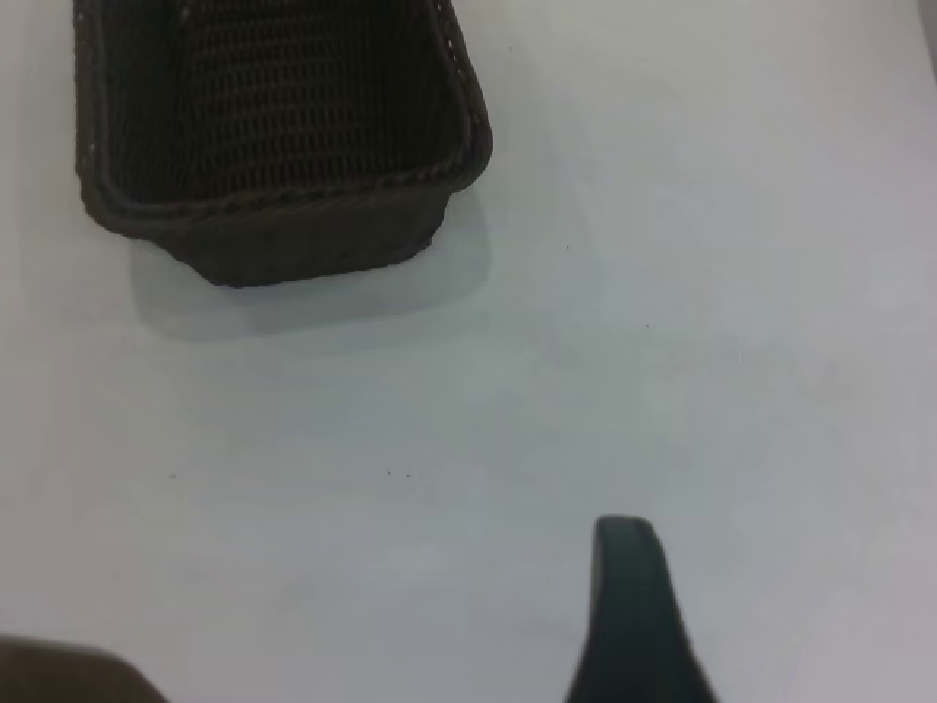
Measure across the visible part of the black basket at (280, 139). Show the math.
True span: about 19.4 cm
Opposite edges: (76, 143), (492, 143)
Span in pixels = 492 - 76 = 416 px
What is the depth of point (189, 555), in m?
0.43
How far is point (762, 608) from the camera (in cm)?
43.2
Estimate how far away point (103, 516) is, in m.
0.44
